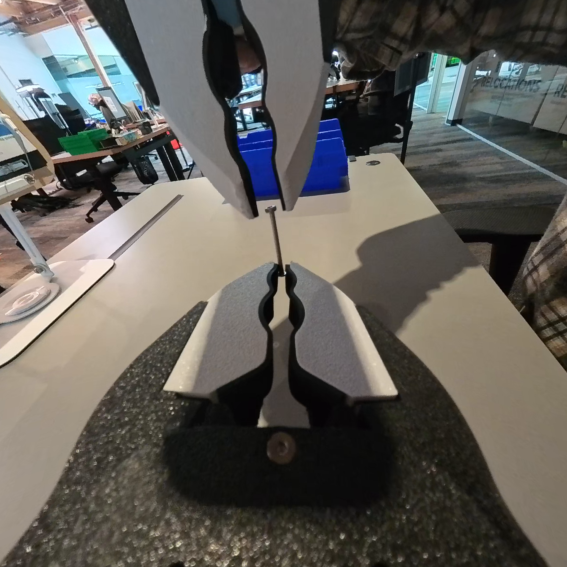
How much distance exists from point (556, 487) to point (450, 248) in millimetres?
253

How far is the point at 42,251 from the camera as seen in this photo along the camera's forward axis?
243.2cm

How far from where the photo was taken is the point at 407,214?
1.328 ft

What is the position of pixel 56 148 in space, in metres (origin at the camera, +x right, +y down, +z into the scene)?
(-2.571, -1.525, 2.724)

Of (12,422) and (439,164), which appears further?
(439,164)

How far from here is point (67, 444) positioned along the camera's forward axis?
21.2 centimetres

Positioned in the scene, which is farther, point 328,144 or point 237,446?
point 328,144

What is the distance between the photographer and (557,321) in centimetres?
24.0

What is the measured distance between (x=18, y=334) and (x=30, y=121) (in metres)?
3.648

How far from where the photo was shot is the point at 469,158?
2.433 meters

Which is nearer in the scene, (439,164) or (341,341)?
(341,341)

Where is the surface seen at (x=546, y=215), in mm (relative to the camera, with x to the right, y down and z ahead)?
(460, -118, 416)

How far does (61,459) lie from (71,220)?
3.842 metres

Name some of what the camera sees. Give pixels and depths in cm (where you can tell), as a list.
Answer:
- white table (385,306): 26.8 cm
- small nut (283,274)

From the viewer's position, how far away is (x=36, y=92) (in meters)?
2.946

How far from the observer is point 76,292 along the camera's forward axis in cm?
38.7

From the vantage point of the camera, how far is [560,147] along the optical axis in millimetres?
2113

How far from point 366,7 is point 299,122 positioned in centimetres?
18.4
